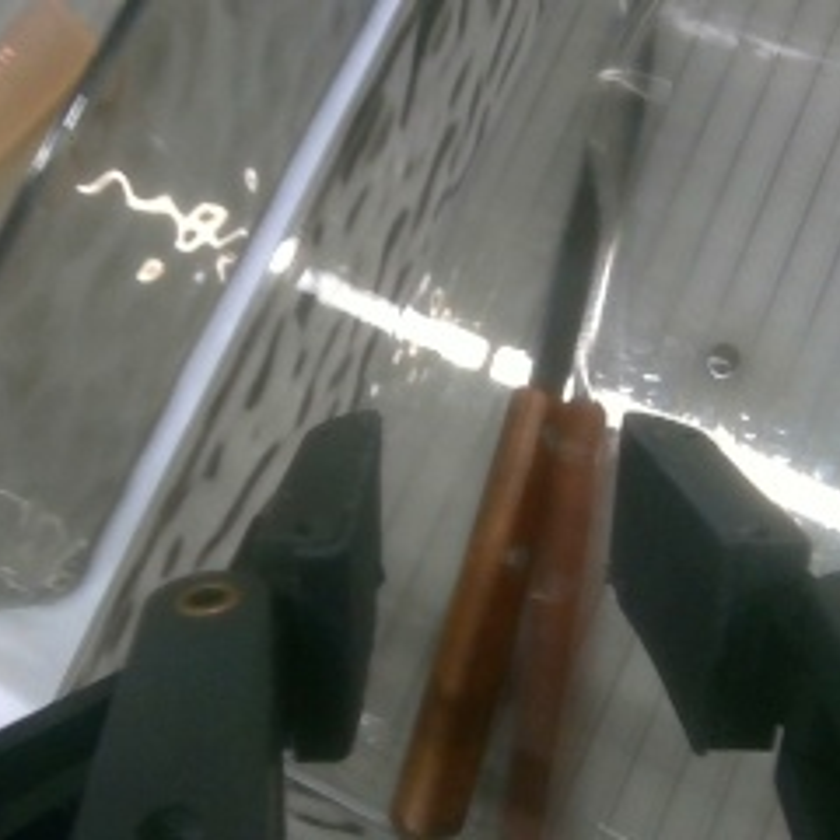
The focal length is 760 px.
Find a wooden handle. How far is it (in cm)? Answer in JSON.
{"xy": [481, 617], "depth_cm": 16.4}
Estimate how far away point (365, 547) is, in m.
0.082
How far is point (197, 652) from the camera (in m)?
0.063
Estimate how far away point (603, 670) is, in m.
0.171
